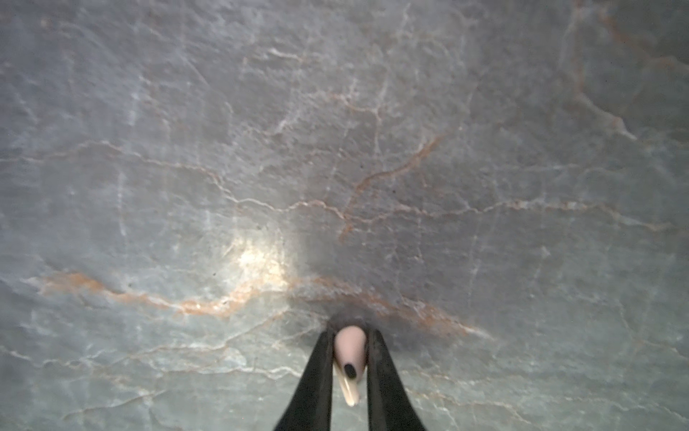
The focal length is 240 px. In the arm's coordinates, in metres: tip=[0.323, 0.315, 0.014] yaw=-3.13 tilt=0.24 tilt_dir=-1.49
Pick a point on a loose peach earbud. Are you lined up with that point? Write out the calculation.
Loose peach earbud: pixel (348, 352)
Where the gripper would land: (347, 347)
Gap right in the picture ≈ 0.000 m
Gap up in the picture ≈ 0.003 m
Picture right, in the arm's axes = (cos(yaw), sin(yaw)) = (cos(-3.13), sin(-3.13)) = (-1.000, -0.012)
Picture up, in the arm's axes = (-sin(yaw), cos(yaw)) = (0.012, -1.000)
Move = gap right × picture right + gap up × picture up = 0.000 × (-1.000, -0.012) + 0.003 × (0.012, -1.000) = (0.000, -0.003) m
New position = tip + move = (0.323, 0.315) + (0.000, -0.003) = (0.323, 0.312) m
Length of the move = √(0.000² + (-0.003)²) = 0.003 m
Lined up (within 0.02 m)? 0.003 < 0.02, so yes
